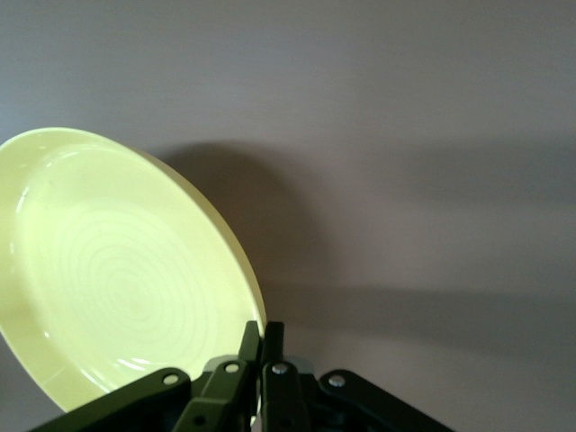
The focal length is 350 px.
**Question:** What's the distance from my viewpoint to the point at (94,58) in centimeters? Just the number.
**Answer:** 21.3

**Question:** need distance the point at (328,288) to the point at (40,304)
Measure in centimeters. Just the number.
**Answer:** 17.8

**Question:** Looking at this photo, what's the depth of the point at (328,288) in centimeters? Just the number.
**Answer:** 20.4

